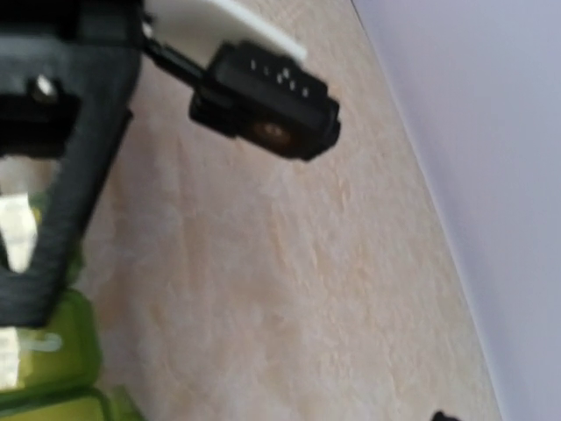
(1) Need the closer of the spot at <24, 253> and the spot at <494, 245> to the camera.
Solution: the spot at <24, 253>
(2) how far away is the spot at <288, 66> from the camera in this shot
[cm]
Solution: ~15.2cm
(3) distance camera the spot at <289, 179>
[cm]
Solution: ~43.2cm
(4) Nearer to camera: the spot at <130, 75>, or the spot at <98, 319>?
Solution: the spot at <130, 75>
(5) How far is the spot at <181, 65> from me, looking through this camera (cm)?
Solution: ~15.4cm
